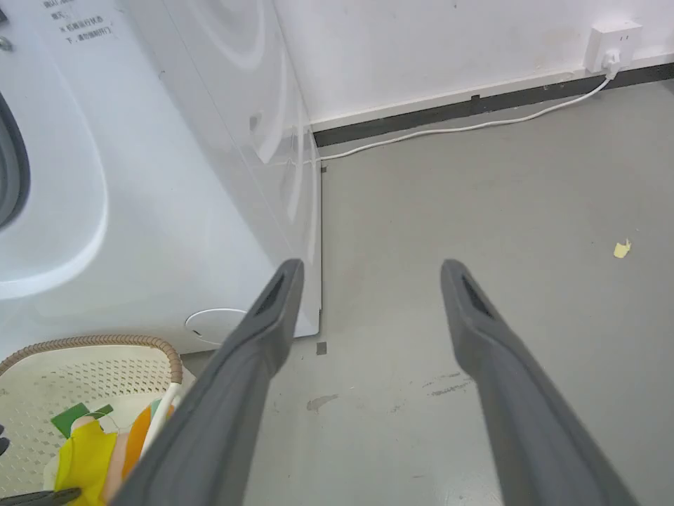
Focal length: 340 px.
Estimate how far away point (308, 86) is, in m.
0.733
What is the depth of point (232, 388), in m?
0.073
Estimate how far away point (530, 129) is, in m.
0.772
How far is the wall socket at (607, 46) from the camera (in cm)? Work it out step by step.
True size ≈ 10.6 cm
Endpoints: (588, 46), (637, 46)
Apparent size = 637 − 588 = 49 px
Depth = focal length × true size ÷ apparent size = 340 × 10.6 ÷ 49 = 73.6 cm
